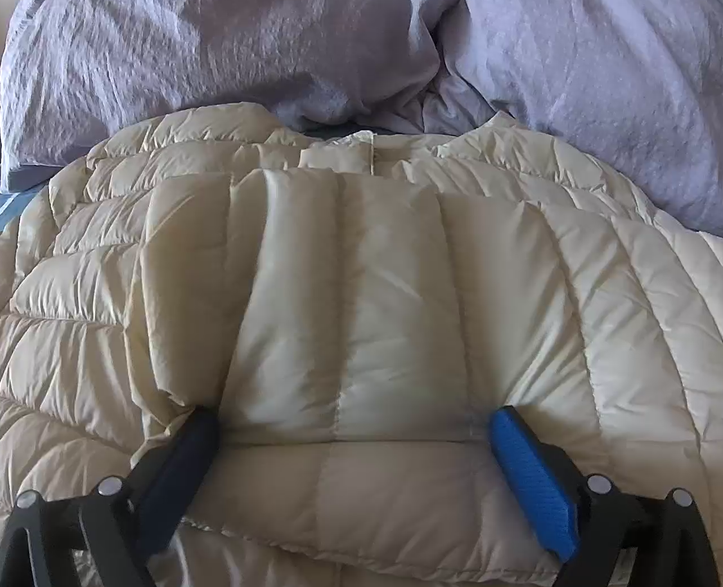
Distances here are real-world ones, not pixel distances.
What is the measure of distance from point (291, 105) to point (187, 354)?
0.737ft

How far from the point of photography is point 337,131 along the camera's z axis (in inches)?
10.44

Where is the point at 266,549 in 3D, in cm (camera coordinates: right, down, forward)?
(-2.4, 6.4, 6.7)

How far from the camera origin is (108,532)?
4.1 cm

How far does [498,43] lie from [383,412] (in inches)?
10.30

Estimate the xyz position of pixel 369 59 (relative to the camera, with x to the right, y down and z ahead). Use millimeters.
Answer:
(7, -181, 221)

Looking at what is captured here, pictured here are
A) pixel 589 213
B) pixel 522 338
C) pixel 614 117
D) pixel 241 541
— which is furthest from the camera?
pixel 614 117

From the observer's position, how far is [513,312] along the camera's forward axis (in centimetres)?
11.3

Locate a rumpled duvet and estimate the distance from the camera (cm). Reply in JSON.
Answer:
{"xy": [301, 40], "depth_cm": 19.9}

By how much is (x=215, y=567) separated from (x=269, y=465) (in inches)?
1.32

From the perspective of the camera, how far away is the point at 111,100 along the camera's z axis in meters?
0.208

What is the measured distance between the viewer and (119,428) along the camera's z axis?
0.263 ft

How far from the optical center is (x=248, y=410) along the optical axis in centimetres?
9.2

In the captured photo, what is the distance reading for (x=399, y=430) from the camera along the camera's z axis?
3.63 inches

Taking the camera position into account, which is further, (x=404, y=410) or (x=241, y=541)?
(x=404, y=410)

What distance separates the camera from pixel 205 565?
0.060 metres

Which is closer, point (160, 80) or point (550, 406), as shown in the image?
point (550, 406)

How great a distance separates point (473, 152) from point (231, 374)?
17.4cm

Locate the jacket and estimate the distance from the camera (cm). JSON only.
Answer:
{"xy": [76, 349], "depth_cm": 9.8}
